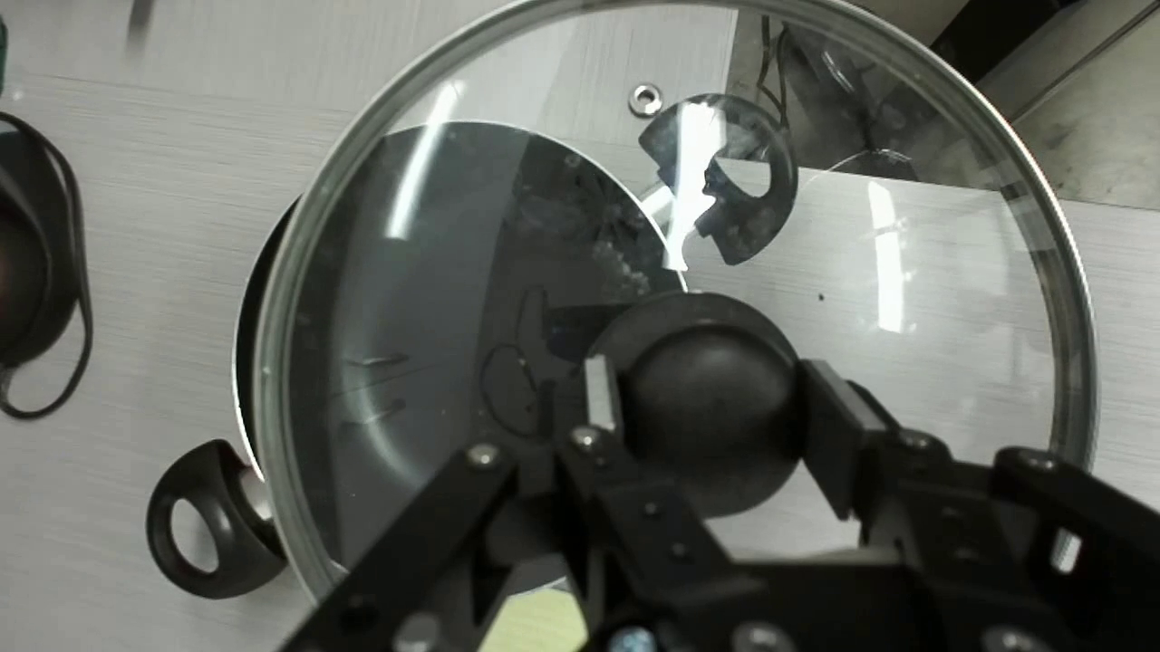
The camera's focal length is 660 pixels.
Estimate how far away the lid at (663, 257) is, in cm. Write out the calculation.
True size ≈ 24.6 cm
Edges: (260, 326), (1049, 192)
Size in the image = √((1049 − 260)² + (326 − 192)²) = 800 px
Depth = focal length × true size / size in the image = 660 × 24.6 / 800 = 20.3 cm
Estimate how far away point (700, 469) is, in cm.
15.9
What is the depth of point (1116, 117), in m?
1.26
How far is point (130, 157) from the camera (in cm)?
49.7
